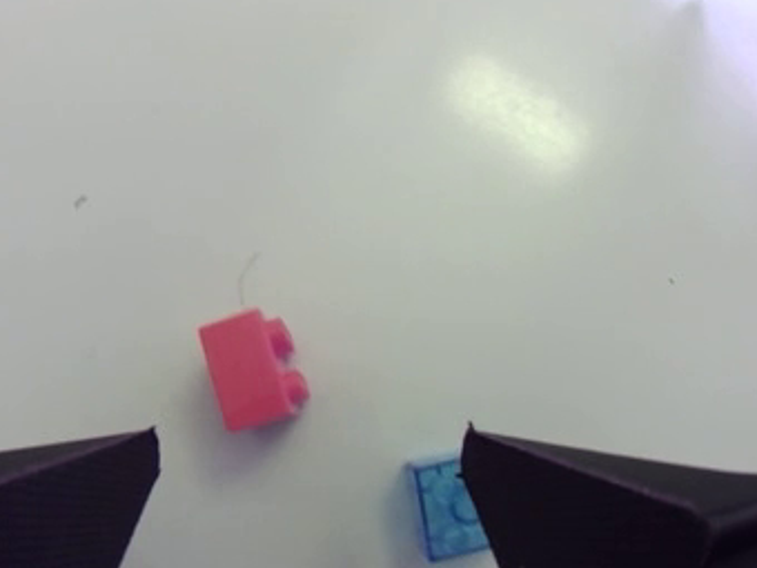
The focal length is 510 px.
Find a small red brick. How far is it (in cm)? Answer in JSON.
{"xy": [252, 373], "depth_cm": 14.0}
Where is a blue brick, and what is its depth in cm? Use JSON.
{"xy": [446, 504], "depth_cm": 13.9}
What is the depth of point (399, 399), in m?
0.165
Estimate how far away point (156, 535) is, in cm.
16.2
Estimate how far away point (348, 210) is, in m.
0.178
